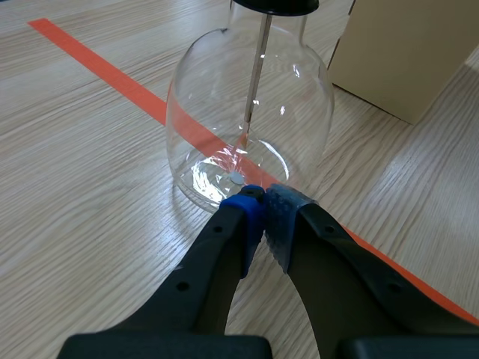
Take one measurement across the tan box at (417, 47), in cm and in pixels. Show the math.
Physical size ≈ 9.6 cm
Opposite edges: (350, 12), (458, 69)
Size in pixels = √((458 - 350)² + (69 - 12)²) = 122 px
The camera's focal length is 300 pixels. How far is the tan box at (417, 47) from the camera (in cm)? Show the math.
Depth = focal length · physical size / size in pixels = 300 · 9.6 / 122 = 23.6 cm
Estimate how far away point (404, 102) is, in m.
0.26
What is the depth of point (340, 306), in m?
0.08
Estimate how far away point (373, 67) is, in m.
0.26
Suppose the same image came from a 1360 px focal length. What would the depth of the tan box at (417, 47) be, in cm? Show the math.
Depth = focal length · physical size / size in pixels = 1360 · 9.6 / 122 = 107.0 cm
